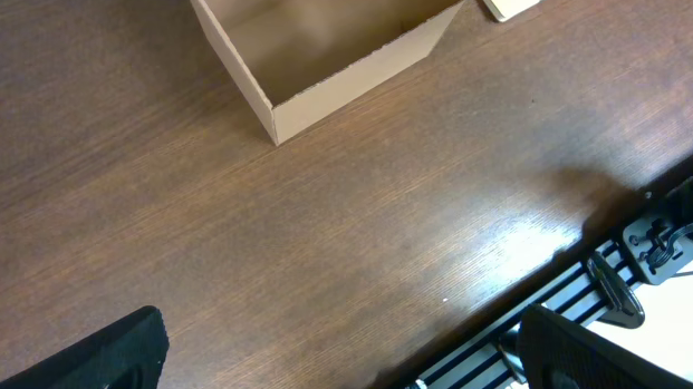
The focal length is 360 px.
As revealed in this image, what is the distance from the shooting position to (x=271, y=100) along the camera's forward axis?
37.0 cm

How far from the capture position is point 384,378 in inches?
13.89

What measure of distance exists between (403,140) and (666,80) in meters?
0.344

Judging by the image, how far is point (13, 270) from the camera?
0.320 metres

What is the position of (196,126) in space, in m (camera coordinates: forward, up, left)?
(0.356, 0.067, 0.147)

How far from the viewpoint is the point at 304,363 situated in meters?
0.344

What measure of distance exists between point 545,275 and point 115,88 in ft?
1.574

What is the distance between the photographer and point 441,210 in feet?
1.248

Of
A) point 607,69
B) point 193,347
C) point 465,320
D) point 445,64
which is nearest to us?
point 193,347

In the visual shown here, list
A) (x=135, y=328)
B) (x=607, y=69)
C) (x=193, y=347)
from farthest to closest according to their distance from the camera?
(x=607, y=69), (x=193, y=347), (x=135, y=328)

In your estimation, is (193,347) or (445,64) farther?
(445,64)

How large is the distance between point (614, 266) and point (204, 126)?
45.0 centimetres

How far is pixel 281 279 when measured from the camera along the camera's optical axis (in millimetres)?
351

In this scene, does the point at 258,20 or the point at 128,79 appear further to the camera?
the point at 258,20

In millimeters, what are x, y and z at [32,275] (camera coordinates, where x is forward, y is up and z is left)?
(322, -73, 281)

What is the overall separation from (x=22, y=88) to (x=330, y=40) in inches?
11.76

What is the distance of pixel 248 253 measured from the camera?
1.146 feet

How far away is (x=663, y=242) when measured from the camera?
37.7cm

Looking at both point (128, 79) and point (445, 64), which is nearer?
point (128, 79)

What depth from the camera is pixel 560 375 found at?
80 millimetres

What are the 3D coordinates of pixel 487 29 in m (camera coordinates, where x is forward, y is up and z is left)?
(0.412, 0.189, -0.161)

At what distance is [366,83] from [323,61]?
0.207 feet

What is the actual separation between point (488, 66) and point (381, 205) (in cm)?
20.3
